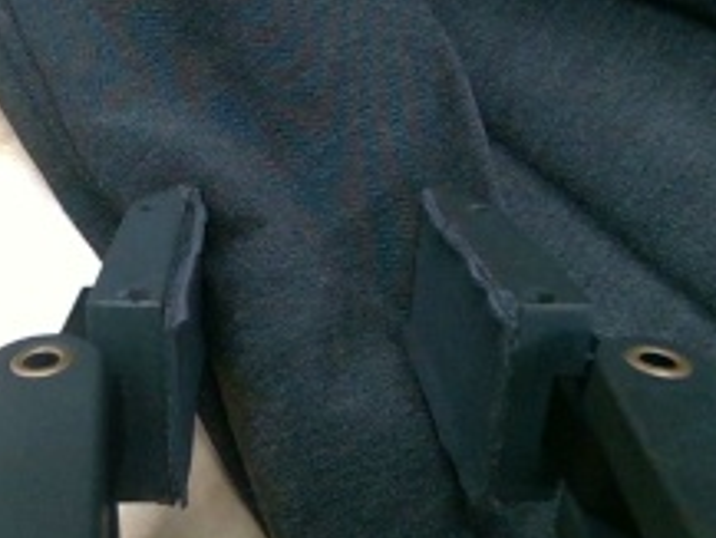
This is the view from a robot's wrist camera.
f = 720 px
[request] Hey, which is nearer the camera, the spot at pixel (x=397, y=166) or the spot at pixel (x=136, y=302)?
[reply] The spot at pixel (x=136, y=302)
[request] Hey, which is nearer the camera, the spot at pixel (x=671, y=424) or the spot at pixel (x=588, y=54)?
[reply] The spot at pixel (x=671, y=424)
[request] Hey, which is nearer the camera, the spot at pixel (x=707, y=453) or the cloth seen at (x=552, y=61)?
[reply] The spot at pixel (x=707, y=453)
